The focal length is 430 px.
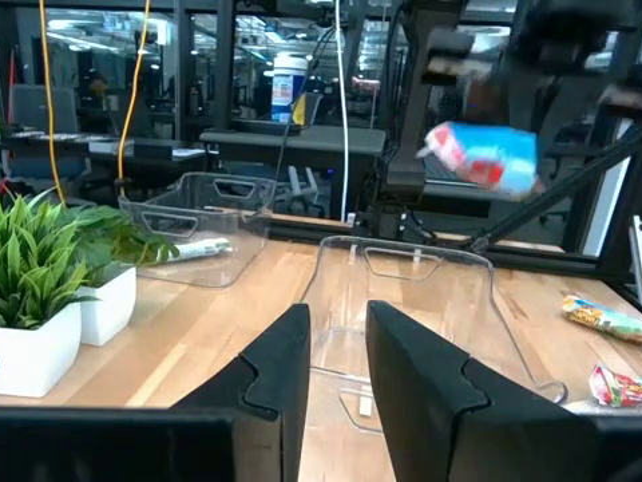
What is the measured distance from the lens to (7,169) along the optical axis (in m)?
3.257

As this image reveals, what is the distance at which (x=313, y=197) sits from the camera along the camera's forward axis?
114.6 cm

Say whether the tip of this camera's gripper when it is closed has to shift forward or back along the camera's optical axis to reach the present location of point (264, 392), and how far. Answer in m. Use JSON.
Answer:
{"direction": "back", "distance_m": 0.049}

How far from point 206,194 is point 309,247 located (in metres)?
0.204

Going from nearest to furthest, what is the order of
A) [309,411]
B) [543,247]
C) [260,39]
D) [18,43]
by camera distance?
[309,411]
[543,247]
[260,39]
[18,43]

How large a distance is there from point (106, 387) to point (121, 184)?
6.316ft

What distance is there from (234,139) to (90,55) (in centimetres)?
300.9

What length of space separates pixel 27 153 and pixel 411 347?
9.217 ft

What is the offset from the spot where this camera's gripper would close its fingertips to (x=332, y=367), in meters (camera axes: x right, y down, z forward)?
(0.008, 0.104, 0.317)

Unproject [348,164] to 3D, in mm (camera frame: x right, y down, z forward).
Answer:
(64, -187, 1063)

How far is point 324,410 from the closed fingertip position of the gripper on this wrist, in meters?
0.281

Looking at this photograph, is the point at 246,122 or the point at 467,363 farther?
the point at 246,122

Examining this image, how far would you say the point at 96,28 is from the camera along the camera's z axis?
10.804ft

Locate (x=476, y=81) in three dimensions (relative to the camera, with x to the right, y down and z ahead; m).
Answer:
(0.121, -0.125, 0.348)

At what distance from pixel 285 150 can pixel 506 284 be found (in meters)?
0.630

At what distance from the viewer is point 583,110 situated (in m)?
0.333

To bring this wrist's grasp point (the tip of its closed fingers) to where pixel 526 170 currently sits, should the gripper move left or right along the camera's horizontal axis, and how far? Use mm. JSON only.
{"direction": "right", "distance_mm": 142}

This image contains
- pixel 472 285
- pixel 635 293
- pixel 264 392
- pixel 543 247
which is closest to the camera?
pixel 264 392

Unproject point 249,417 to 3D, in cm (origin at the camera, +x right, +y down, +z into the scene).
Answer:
(-0.7, 1.6, 3.9)

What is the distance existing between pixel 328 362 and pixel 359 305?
119mm

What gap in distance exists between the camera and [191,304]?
52.2 cm

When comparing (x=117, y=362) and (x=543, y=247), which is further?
(x=543, y=247)

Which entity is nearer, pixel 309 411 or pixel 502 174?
pixel 502 174

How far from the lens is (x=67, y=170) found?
2739 millimetres

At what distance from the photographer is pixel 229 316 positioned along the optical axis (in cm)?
50.6

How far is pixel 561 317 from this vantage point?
0.587m

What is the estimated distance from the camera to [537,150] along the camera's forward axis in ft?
1.098
